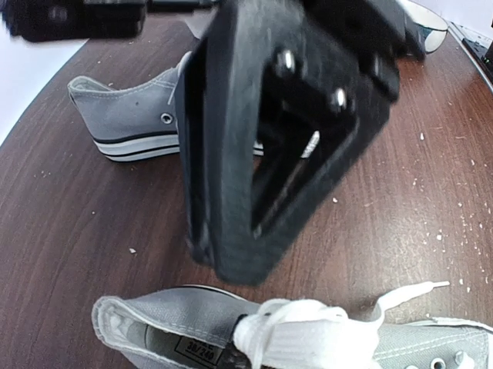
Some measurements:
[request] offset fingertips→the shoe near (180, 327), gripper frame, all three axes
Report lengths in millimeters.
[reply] 30 millimeters to the left, 1 millimeter down, 2 millimeters back.
